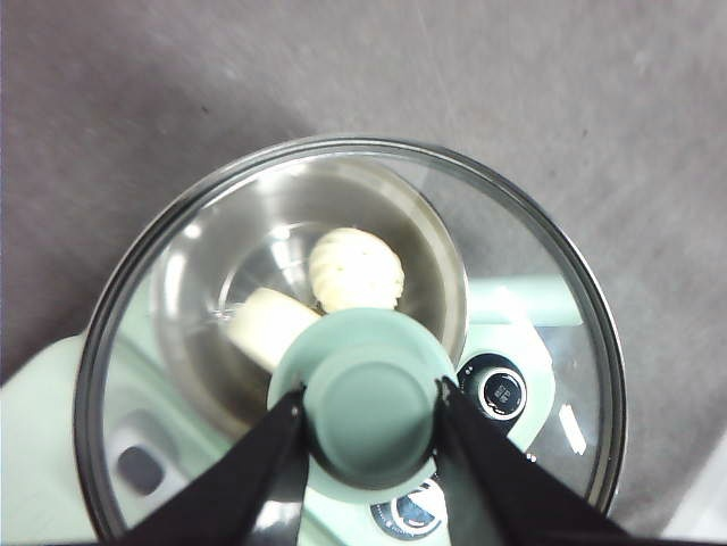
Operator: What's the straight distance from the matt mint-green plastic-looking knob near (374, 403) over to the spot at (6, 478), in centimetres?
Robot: 26.2
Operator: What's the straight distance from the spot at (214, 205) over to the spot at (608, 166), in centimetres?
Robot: 40.4
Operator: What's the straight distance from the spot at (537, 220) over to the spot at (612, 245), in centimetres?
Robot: 32.6
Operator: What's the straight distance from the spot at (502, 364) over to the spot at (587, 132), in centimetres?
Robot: 24.8
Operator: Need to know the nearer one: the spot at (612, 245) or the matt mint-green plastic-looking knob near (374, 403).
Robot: matt mint-green plastic-looking knob near (374, 403)
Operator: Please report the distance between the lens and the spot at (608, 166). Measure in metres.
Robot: 0.457
